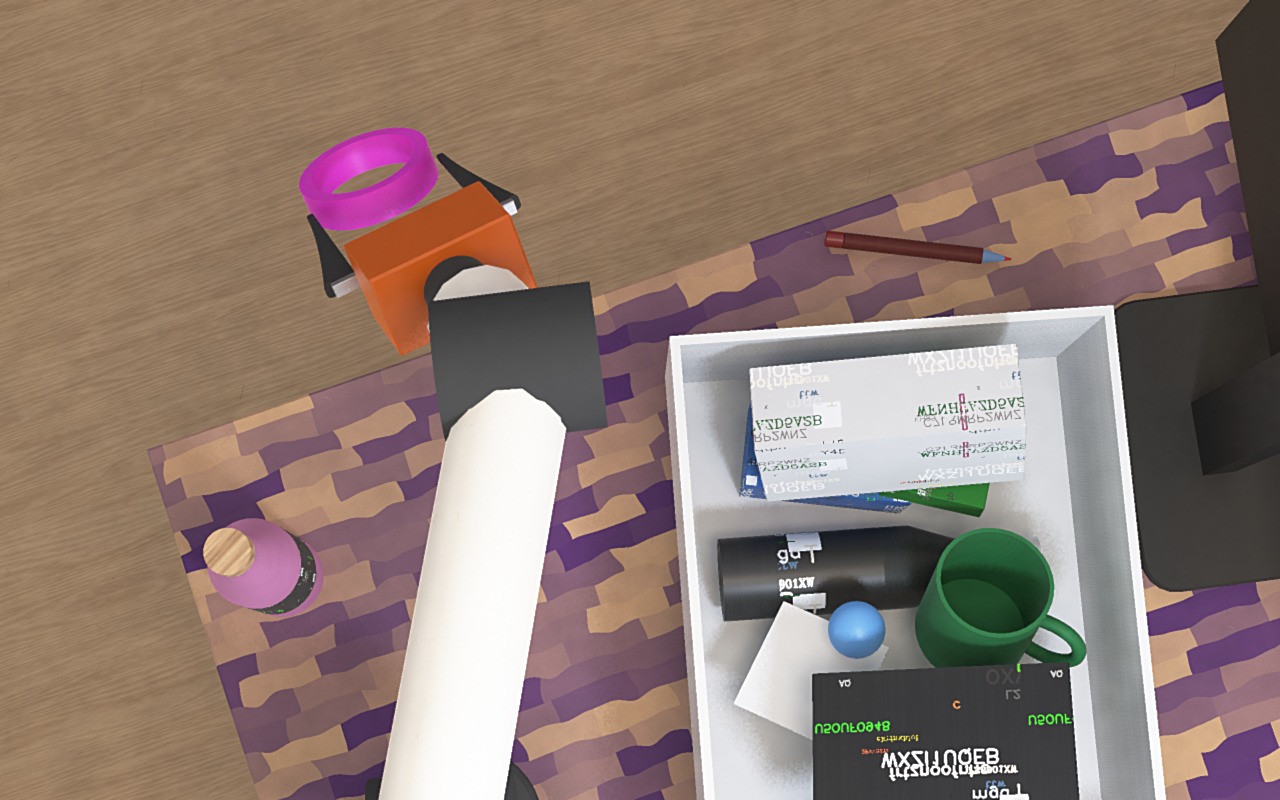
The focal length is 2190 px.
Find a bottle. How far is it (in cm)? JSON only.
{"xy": [827, 570], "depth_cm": 155.5}
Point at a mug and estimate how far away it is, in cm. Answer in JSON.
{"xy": [992, 601], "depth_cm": 155.7}
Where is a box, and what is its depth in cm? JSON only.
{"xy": [889, 423], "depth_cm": 143.1}
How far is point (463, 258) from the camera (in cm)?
134.6
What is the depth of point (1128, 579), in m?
1.46
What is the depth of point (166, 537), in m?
2.50
